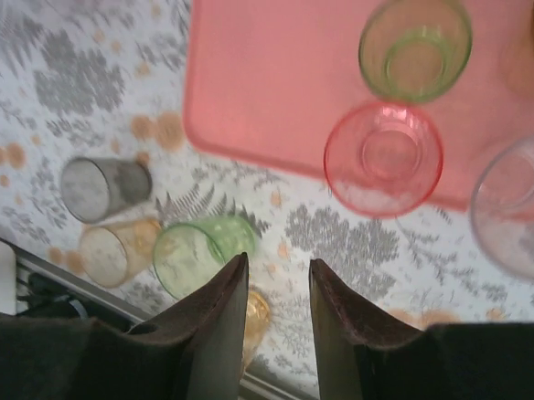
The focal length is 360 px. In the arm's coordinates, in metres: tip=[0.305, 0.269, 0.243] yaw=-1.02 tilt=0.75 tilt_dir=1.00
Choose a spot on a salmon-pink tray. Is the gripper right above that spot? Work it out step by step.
Salmon-pink tray: pixel (262, 81)
Where the gripper would land: (348, 209)
Error right in the picture ≈ -0.109 m
Error up in the picture ≈ 0.111 m
Picture right, in the arm's axes = (cos(yaw), sin(yaw)) = (cos(-1.02), sin(-1.02)) = (0.523, -0.852)
Picture up, in the arm's axes = (-sin(yaw), cos(yaw)) = (0.852, 0.523)
Move = error right · picture right + error up · picture up = -0.109 · (0.523, -0.852) + 0.111 · (0.852, 0.523) = (0.038, 0.151) m
Goal = tip + move = (0.305, 0.269) + (0.038, 0.151) = (0.343, 0.420) m
Distance to move = √(0.038² + 0.151²) = 0.156 m
Lined up (within 0.02 m)? 0.156 ≥ 0.02, so no
